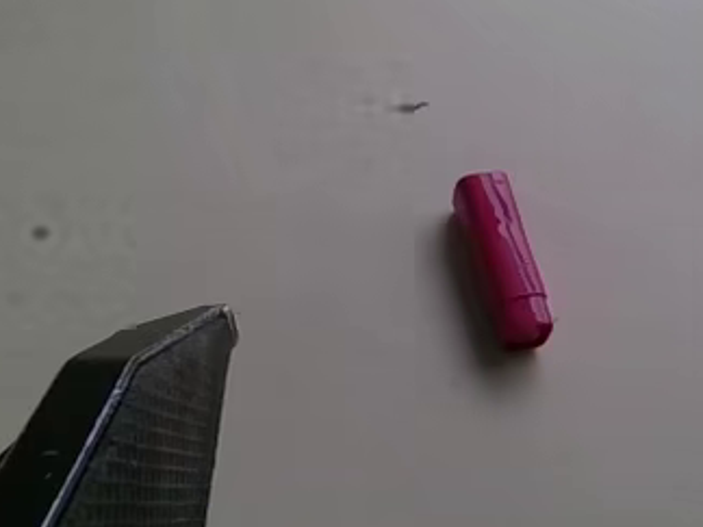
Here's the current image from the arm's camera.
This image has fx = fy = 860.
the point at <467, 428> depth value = 5.3 in
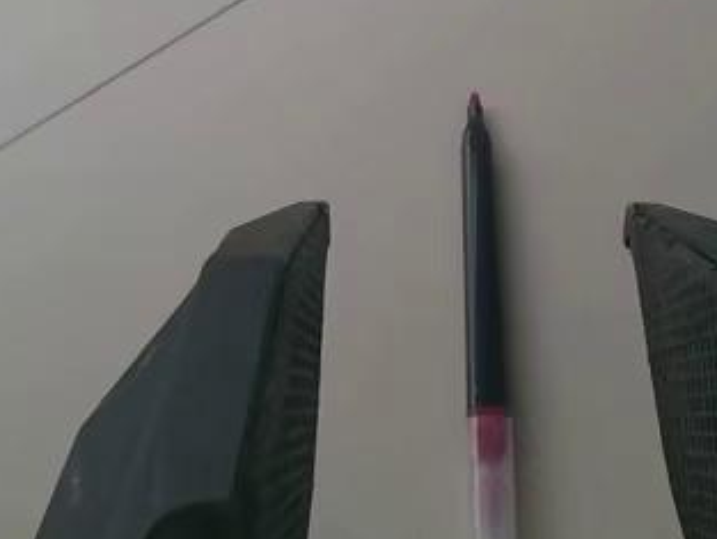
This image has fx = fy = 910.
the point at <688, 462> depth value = 3.4 in
